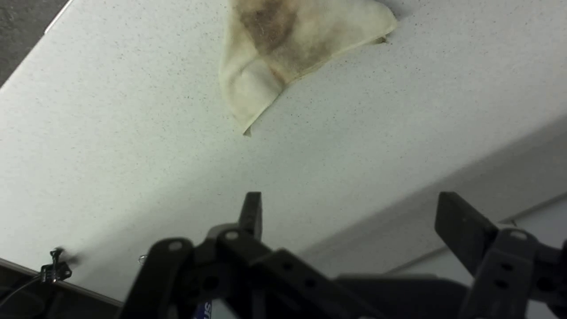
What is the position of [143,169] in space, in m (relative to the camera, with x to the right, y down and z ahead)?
(-0.232, 0.014, 0.534)

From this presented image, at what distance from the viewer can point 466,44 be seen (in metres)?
0.446

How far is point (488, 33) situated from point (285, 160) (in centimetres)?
34.1

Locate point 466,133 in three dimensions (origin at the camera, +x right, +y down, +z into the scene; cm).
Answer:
(31.1, -4.6, 55.5)

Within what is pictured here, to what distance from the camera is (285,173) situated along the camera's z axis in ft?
1.883

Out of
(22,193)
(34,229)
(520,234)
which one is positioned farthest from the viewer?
(34,229)

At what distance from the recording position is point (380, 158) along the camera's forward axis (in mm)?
575

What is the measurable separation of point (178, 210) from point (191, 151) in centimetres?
14.9

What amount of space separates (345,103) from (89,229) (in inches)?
20.72

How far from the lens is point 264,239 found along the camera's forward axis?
69.8 centimetres

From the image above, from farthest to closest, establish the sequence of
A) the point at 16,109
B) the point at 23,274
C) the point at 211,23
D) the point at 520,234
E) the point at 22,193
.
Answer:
the point at 23,274
the point at 22,193
the point at 16,109
the point at 211,23
the point at 520,234

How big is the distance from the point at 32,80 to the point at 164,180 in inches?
8.97

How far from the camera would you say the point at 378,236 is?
737mm

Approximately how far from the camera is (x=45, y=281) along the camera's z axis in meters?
0.638

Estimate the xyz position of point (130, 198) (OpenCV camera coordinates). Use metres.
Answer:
(-0.272, 0.067, 0.575)

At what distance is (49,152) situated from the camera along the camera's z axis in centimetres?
49.4

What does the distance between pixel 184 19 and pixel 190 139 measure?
181mm

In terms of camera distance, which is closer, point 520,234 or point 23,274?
point 520,234

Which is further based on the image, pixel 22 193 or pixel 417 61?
pixel 22 193

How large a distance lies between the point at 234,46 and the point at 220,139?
0.153 metres

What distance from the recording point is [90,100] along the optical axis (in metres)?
0.443

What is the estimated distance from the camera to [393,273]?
810 millimetres

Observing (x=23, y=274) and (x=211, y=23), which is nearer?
(x=211, y=23)
